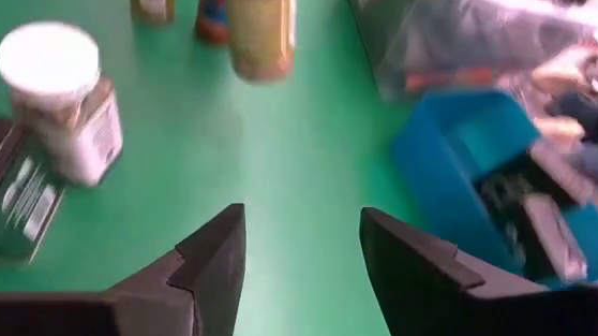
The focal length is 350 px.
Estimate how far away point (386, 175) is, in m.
0.338
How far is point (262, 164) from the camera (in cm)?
30.6
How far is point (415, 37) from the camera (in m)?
0.339
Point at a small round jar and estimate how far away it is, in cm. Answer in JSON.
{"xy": [62, 98], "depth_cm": 17.5}
